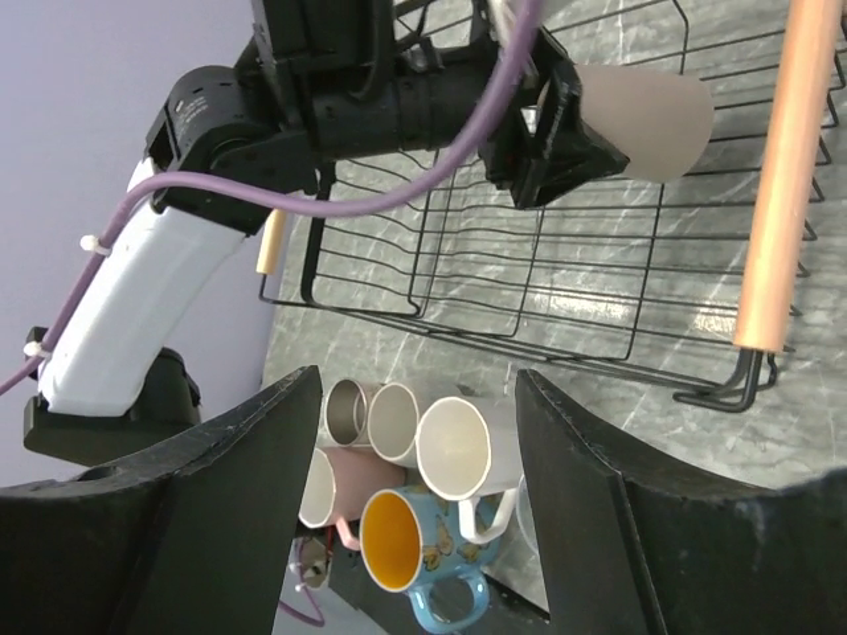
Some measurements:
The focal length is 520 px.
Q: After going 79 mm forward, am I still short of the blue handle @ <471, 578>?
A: no
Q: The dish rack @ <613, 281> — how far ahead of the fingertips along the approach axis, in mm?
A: approx. 247 mm
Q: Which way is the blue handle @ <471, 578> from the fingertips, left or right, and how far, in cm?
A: right: 4.2 cm
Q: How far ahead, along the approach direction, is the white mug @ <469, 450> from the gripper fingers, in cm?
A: approx. 12.2 cm
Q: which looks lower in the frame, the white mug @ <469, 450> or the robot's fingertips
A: the white mug @ <469, 450>
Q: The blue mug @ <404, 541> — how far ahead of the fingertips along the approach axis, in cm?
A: approx. 7.0 cm
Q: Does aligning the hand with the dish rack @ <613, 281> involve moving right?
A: yes
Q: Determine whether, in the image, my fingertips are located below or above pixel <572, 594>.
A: above
